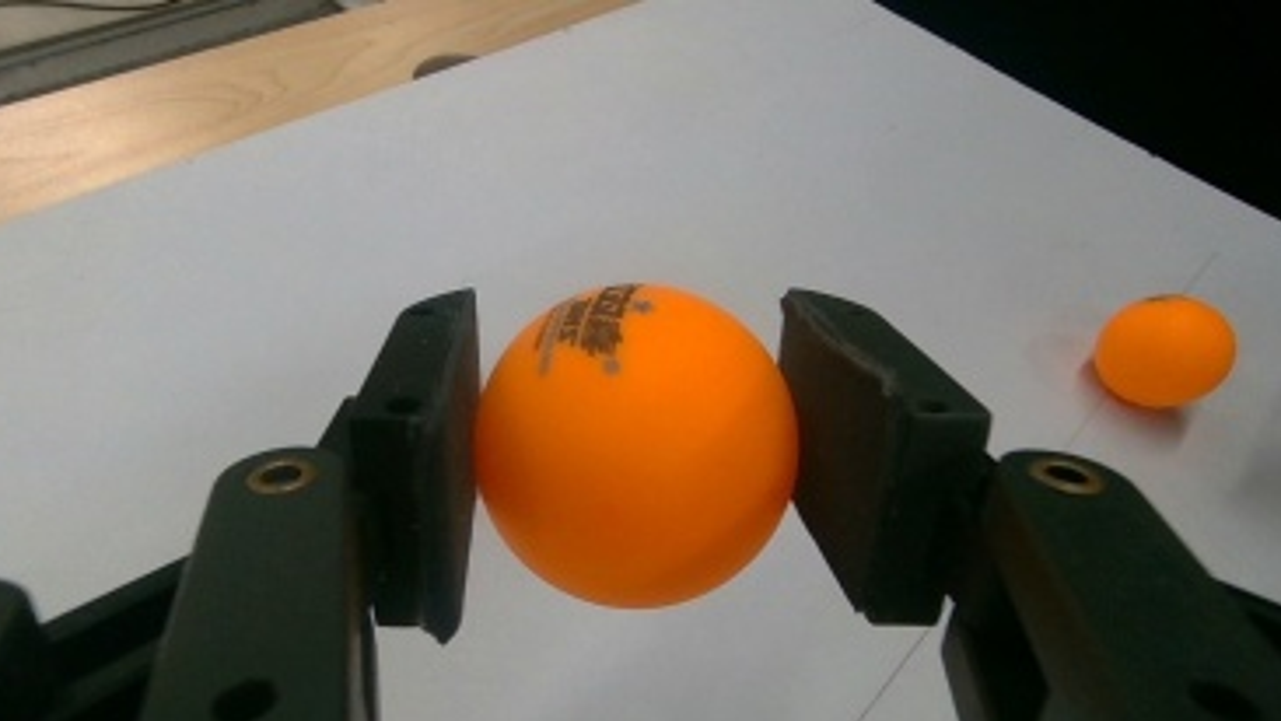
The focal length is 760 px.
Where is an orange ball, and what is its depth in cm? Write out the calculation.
Position in the image: (1167, 344)
Edge pixels: (1163, 295), (1163, 407)
Size in pixels = 407 - 295 = 112 px
Real size: about 4.0 cm
Distance = focal length * real size / size in pixels = 760 * 4.0 / 112 = 27.1 cm
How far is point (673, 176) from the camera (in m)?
0.329
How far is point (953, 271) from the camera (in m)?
0.319
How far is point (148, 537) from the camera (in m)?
0.199
